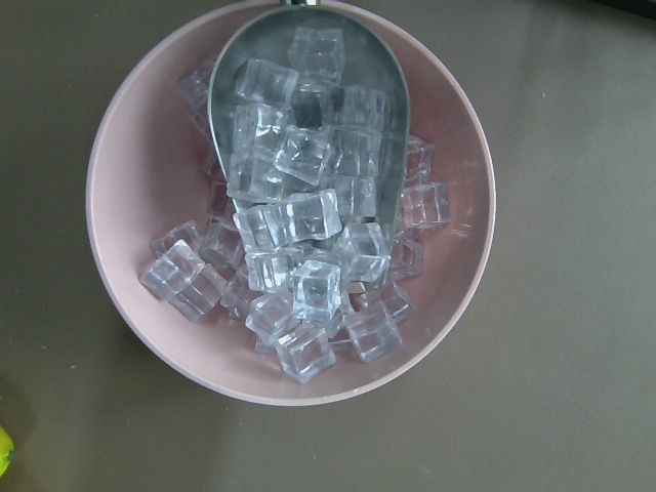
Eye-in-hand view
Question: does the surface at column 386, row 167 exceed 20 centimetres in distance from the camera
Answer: Yes.

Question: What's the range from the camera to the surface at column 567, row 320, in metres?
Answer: 0.337

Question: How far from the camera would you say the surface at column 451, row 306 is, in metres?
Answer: 0.241

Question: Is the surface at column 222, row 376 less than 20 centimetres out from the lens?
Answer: No.

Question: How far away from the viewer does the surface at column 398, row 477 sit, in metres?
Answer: 0.335

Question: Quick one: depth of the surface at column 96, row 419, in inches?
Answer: 12.9

